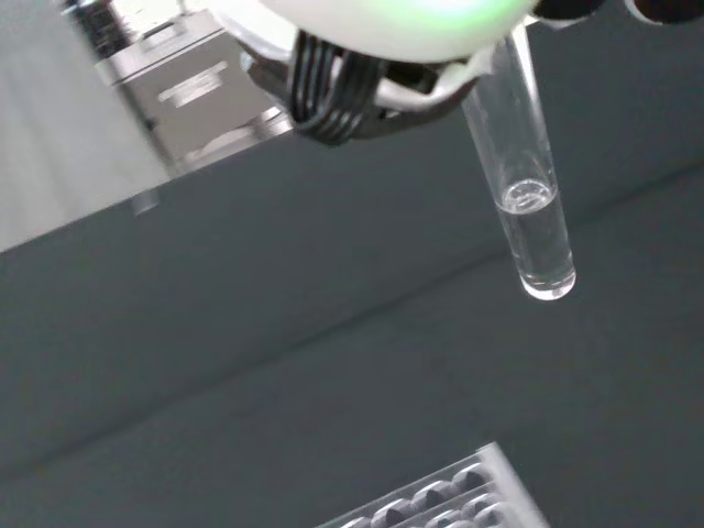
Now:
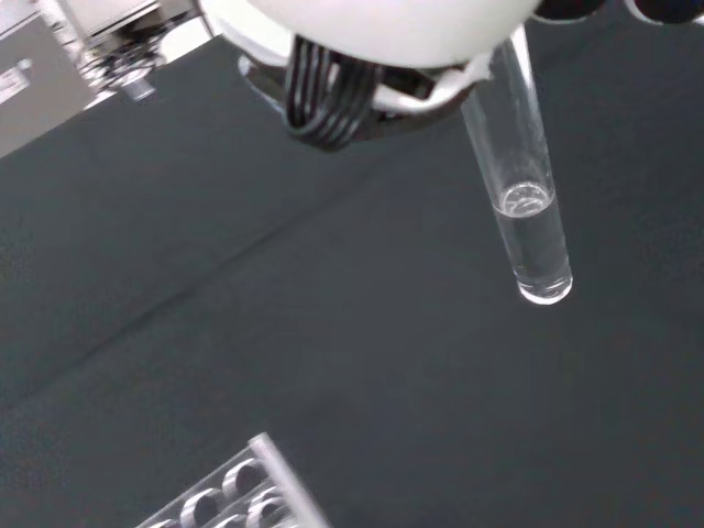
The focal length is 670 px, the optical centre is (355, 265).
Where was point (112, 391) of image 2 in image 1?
[327, 377]
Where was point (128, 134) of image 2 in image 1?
[345, 148]
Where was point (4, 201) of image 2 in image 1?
[234, 194]
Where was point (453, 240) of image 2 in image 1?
[668, 292]
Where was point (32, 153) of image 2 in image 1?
[258, 154]
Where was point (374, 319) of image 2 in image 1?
[581, 356]
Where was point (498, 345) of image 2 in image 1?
out of view
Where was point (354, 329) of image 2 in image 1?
[560, 362]
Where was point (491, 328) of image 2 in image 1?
out of view
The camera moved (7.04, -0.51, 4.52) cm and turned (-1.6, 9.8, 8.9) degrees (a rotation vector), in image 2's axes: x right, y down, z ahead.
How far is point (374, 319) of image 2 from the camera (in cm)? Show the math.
Match in image 1: (581, 356)
Lens distortion: small
Without the rotation = (581, 356) rotated by (1.6, -9.8, -8.9) degrees = (468, 308)
Parallax in x = 468 − 374 = 94 px
Pixels from centre = 468 − 355 = 113 px
Depth = (focal length × move right − pixels from centre × move ahead) / parallax = (670 × 7.04 − 113 × 4.52) / 94 = (4716.8 − 510.76) / 94 = 4206.04 / 94 = 44.7 cm
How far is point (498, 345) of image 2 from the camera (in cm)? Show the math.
Match in image 1: out of view, so can't triangulate
Depth by eye ≈ 42.1 cm
